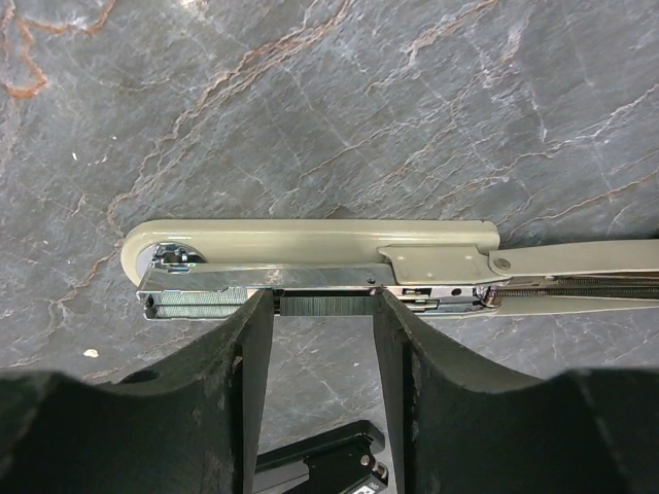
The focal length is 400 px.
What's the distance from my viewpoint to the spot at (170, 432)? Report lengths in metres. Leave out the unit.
0.05
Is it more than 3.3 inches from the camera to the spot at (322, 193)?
yes
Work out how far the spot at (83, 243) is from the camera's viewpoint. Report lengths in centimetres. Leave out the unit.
16
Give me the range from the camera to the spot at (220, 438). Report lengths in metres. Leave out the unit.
0.07
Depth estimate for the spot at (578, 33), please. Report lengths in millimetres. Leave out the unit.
125
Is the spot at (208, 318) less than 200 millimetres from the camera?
yes
